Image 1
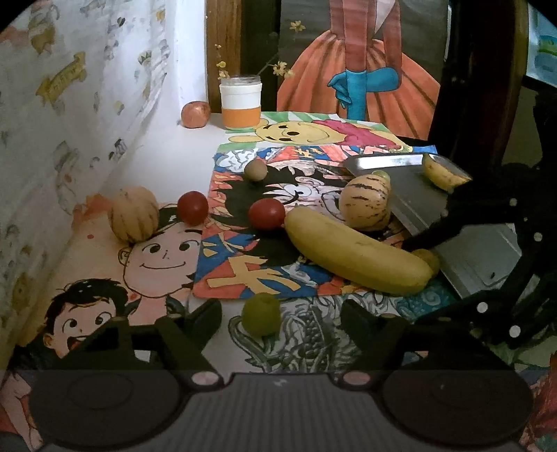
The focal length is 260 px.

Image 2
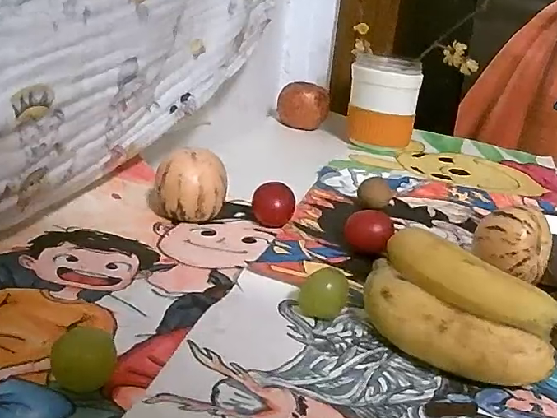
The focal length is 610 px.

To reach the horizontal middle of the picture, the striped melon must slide right.
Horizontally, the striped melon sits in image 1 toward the right.
